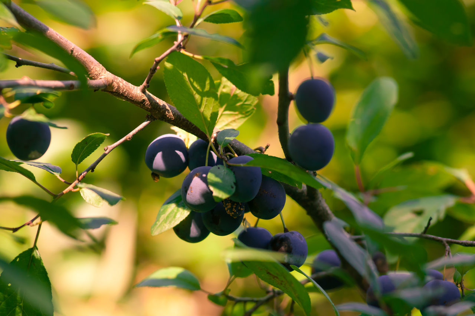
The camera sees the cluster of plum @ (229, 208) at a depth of 21.1 centimeters.
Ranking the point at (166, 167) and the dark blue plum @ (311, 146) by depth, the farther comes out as the point at (166, 167).
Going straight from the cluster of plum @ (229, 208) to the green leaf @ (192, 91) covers 6.4 centimeters.
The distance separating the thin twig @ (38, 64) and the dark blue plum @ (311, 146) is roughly 13.8 centimeters.
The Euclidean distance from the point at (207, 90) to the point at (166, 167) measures 5.7 centimeters.
